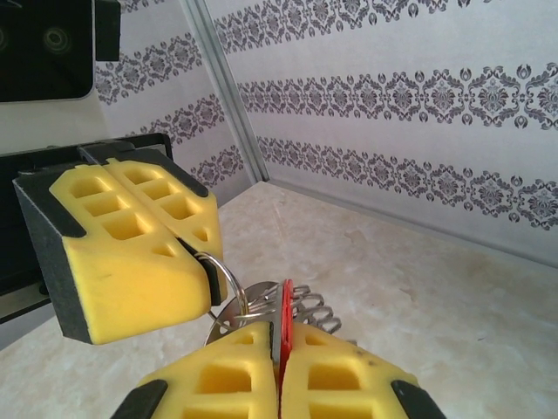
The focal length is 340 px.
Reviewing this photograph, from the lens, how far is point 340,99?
1.886 feet

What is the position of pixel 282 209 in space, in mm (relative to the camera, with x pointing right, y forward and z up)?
(8, 733, 7)

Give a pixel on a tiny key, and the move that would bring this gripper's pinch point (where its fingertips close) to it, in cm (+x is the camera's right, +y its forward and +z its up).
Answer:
[284, 315], offset (0.1, -1.3, 1.1)

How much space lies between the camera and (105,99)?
0.67m

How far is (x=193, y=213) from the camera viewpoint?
0.388ft

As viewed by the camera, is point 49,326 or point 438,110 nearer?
point 438,110

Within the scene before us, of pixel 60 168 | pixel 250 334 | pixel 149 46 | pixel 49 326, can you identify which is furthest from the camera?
pixel 149 46

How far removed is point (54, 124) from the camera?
0.14 metres

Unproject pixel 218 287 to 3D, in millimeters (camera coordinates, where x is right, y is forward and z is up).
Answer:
(-18, 99, -22)

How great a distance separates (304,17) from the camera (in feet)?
1.76

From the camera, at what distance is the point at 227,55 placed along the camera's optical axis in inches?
29.75

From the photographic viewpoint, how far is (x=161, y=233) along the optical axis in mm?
102

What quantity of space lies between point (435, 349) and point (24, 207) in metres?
0.41

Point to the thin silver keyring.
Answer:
(229, 278)

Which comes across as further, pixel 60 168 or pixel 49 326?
pixel 49 326

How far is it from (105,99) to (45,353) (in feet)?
1.56

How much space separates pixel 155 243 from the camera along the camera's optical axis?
0.321 ft

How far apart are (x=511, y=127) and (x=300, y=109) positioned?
0.37 metres

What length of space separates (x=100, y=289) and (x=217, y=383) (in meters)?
0.04
